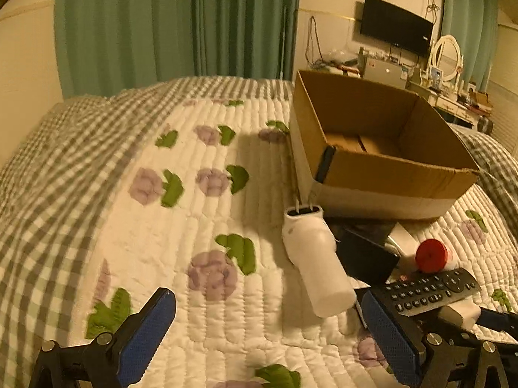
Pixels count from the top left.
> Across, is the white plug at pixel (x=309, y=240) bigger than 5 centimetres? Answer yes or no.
no
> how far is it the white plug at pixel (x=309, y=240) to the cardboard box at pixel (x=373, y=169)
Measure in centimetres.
8.3 centimetres
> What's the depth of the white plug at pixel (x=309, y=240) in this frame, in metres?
0.186 metres
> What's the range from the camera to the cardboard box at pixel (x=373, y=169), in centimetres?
17.8 centimetres
